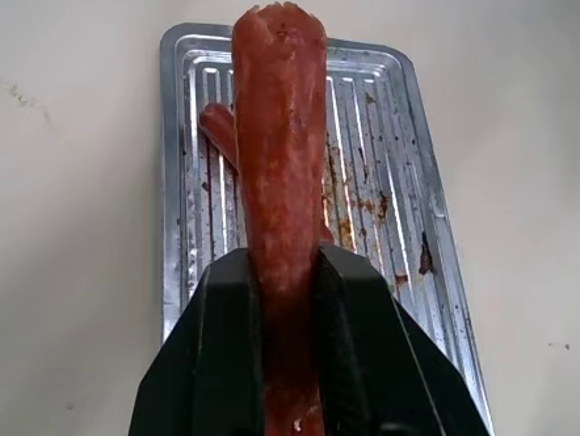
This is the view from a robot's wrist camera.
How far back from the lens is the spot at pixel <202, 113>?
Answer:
Roughly 0.235 meters.
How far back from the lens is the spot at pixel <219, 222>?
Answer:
Roughly 0.231 meters.
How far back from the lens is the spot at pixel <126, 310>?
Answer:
Roughly 0.221 meters.
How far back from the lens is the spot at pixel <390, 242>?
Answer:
Roughly 0.256 meters.
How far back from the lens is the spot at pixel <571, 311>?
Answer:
Roughly 0.269 meters.
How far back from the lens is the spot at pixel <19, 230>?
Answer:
Roughly 0.218 meters.
